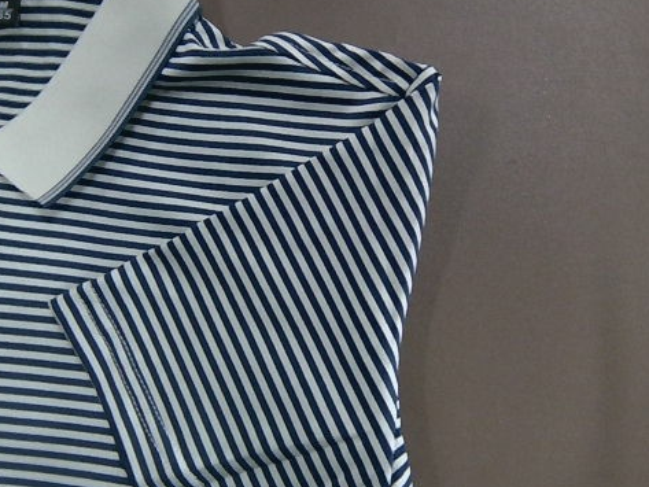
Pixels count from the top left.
Give me the depth of the spot at pixel (581, 401). Measure in centimetres. Digits only. 25.1
How far away from the viewer does the spot at pixel (579, 121) sit in centimetres? Digits only. 26.8
How far off is the spot at pixel (122, 343) from whoever took this picture in centimetres? Digits only. 27.2
What's the distance between the spot at pixel (627, 67) and the spot at pixel (461, 462) in centimetres? Digits only. 18.0
Find the depth of the spot at pixel (461, 462). Measure in centimetres. Digits only. 25.4
